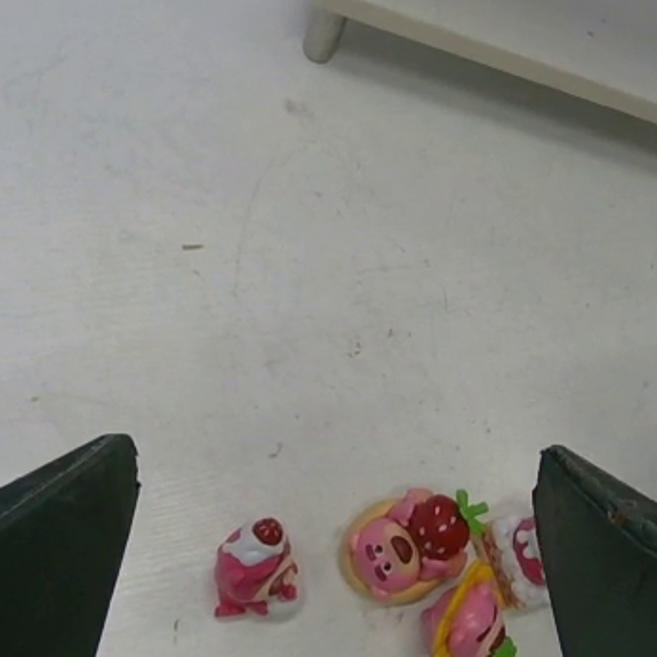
> How far are the pincers' tips from the strawberry cake toy located at (254, 563)? Measure in millimeters.
189 mm
